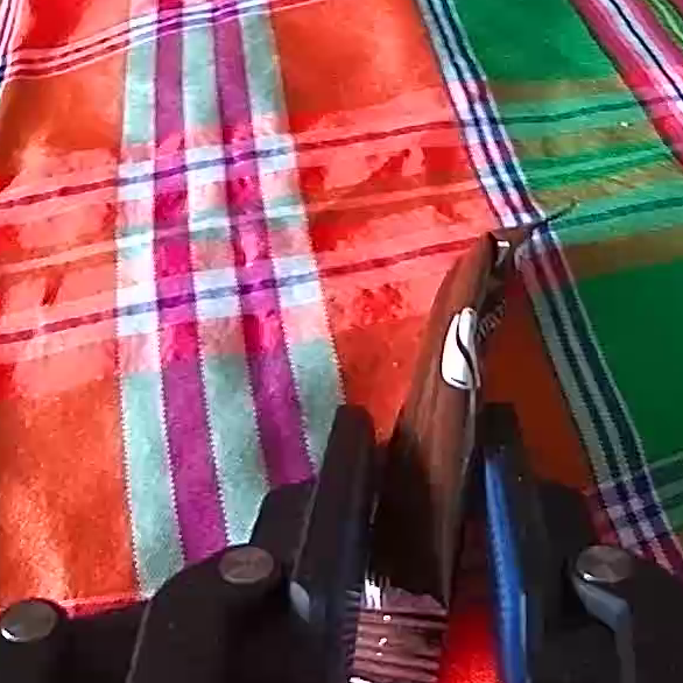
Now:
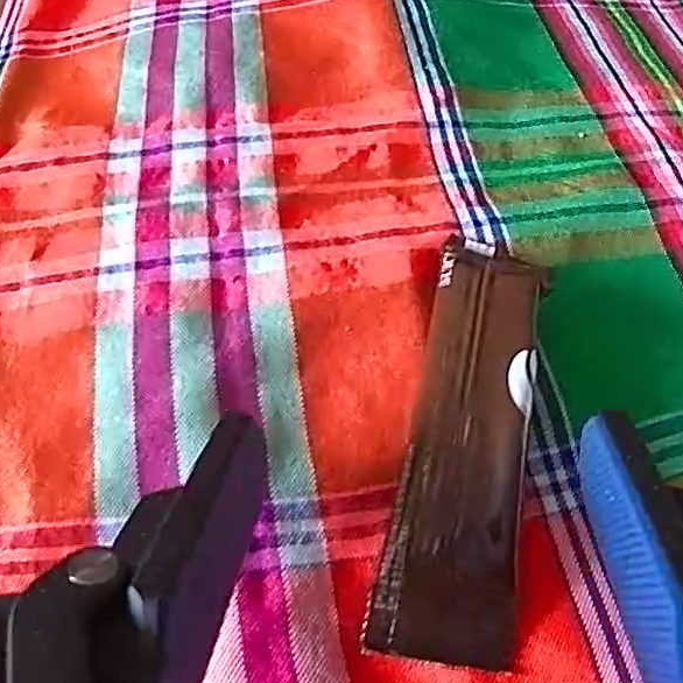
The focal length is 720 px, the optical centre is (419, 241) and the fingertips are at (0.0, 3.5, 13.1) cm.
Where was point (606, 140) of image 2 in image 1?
[651, 128]
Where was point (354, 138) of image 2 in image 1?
[384, 143]
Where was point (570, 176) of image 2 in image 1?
[618, 171]
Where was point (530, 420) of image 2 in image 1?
[599, 446]
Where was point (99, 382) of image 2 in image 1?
[129, 439]
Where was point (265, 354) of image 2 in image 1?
[309, 399]
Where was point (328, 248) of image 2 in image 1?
[367, 272]
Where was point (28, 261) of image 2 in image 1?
[40, 305]
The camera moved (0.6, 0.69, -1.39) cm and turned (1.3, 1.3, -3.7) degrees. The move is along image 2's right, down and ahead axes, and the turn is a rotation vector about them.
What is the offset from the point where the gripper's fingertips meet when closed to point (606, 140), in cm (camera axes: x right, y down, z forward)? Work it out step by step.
In image 1: (651, 128)
Lens distortion: too large to triangulate
Depth by eye: about 19.8 cm
Right of the camera: about 5.3 cm
Down from the camera: about -2.9 cm
From the fingertips = (right, down, depth) - fingertips = (5.3, -2.9, 19.8) - (0.0, 3.5, 13.1) = (5.3, -6.4, 6.7) cm
Between the fingers? no
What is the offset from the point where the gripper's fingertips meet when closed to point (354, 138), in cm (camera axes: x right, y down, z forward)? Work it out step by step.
In image 1: (384, 143)
Lens distortion: small
Corrected for the turn = (384, 143) rotated by (-1.3, -1.3, 3.7) degrees = (374, 157)
Parallax in x = 374 - 354 = 20 px
Pixels from centre = 374 - 419 = -45 px
Depth = (focal length * move right - pixels from centre * move ahead) / parallax = (720 * 0.6 - (-45) * (-1.39)) / 20 = (432 - 62.55) / 20 = 369.45 / 20 = 18.5 cm
Right of the camera = (x - centre x) * depth / focal length = (354 - 419) * 18.5 / 720 = -1.7 cm
Down from the camera = (y - centre y) * depth / focal length = (138 - 241) * 18.5 / 720 = -2.6 cm
From the fingertips = (right, down, depth) - fingertips = (-1.7, -2.6, 18.5) - (0.0, 3.5, 13.1) = (-1.7, -6.1, 5.4) cm
Between the fingers? no
